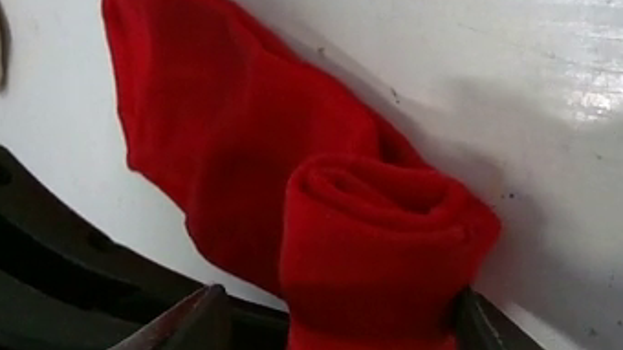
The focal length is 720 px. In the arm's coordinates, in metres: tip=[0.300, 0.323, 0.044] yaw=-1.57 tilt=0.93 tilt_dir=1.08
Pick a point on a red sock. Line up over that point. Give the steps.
Red sock: pixel (306, 198)
Spot straight below the gripper: (445, 256)
Error right in the image ≈ -0.004 m
Error up in the image ≈ 0.025 m
Image right, in the arm's axes = (cos(yaw), sin(yaw)) = (cos(-1.57), sin(-1.57)) = (0.001, -1.000)
Image up, in the arm's axes = (-sin(yaw), cos(yaw)) = (1.000, 0.001)
Move = error right · image right + error up · image up = -0.004 · (0.001, -1.000) + 0.025 · (1.000, 0.001) = (0.025, 0.004) m
Goal = tip + move = (0.300, 0.323) + (0.025, 0.004) = (0.325, 0.327) m
Distance to move = √(0.025² + 0.004²) = 0.025 m
Lined up to begin with (within 0.02 m)? 0.025 ≥ 0.02, so no
